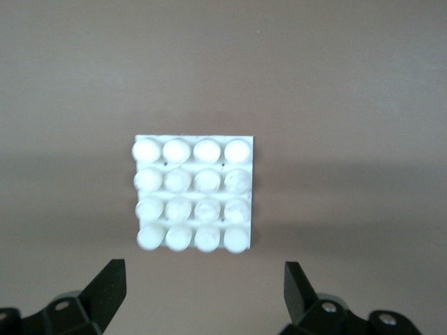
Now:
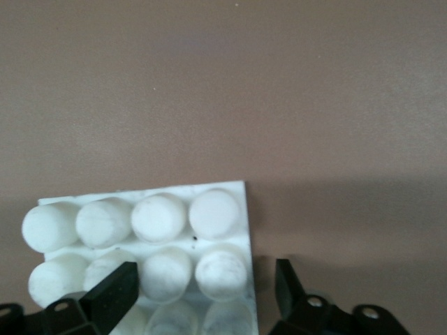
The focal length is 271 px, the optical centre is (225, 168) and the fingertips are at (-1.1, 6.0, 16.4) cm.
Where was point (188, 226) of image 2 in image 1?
[221, 157]
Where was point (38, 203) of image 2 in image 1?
[136, 138]
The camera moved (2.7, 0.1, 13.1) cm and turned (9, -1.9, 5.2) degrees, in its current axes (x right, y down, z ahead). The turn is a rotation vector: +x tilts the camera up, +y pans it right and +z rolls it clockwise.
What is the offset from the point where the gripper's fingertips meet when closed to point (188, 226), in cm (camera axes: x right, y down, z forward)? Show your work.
In image 1: (221, 157)
Lens distortion: small
Corrected for the turn = (221, 157) rotated by (-9, 1.9, -5.2) degrees = (231, 200)
Disparity in x = 231 - 188 = 43 px
Pixels from centre = 231 - 225 = 6 px
Depth = (focal length × move right - pixels from centre × move ahead) / disparity = (271 × 2.7 - 6 × 13.1) / 43 = (731.7 - 78.6) / 43 = 653.1 / 43 = 15.2 cm
Right of the camera = (x - centre x) × depth / focal length = (188 - 225) × 15.2 / 271 = -2.1 cm
Down from the camera = (y - centre y) × depth / focal length = (226 - 168) × 15.2 / 271 = 3.3 cm
Offset = (right, down, depth) - fingertips = (-2.1, 3.3, 15.2) - (-1.1, 6.0, 16.4) = (-1.0, -2.7, -1.2) cm
Between the fingers? no
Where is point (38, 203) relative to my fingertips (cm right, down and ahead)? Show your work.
In image 1: (136, 138)
Lens distortion: small
Corrected for the turn = (136, 138) rotated by (-9, 1.9, -5.2) degrees = (146, 188)
Disparity in x = 146 - 38 = 108 px
Pixels from centre = 146 - 225 = -79 px
Depth = (focal length × move right - pixels from centre × move ahead) / disparity = (271 × 2.7 - (-79) × 13.1) / 108 = (731.7 - (-1034.9)) / 108 = 1766.6 / 108 = 16.4 cm
Right of the camera ≈ -11.5 cm
Down from the camera ≈ 2.1 cm
Offset = (right, down, depth) - fingertips = (-11.5, 2.1, 16.4) - (-1.1, 6.0, 16.4) = (-10.4, -3.9, 0.0) cm
Between the fingers? no
